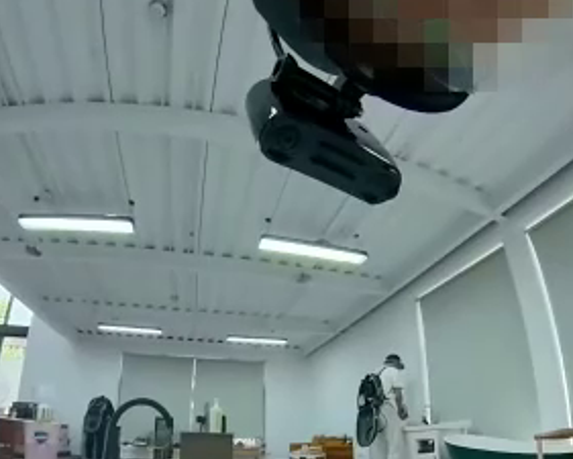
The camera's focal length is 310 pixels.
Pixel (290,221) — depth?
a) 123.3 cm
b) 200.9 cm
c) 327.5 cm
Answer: c)
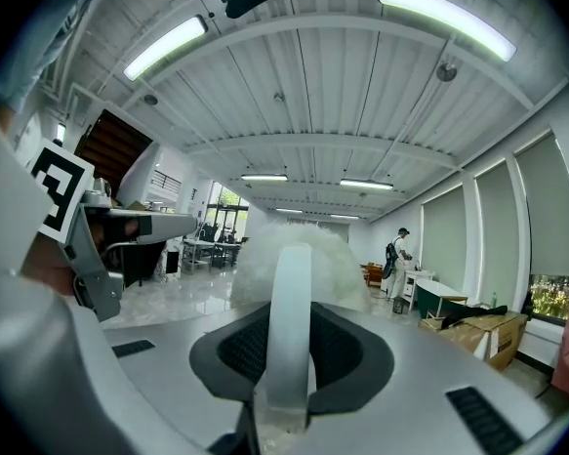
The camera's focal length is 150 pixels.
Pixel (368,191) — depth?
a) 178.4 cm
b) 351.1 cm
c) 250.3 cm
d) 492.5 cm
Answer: b)
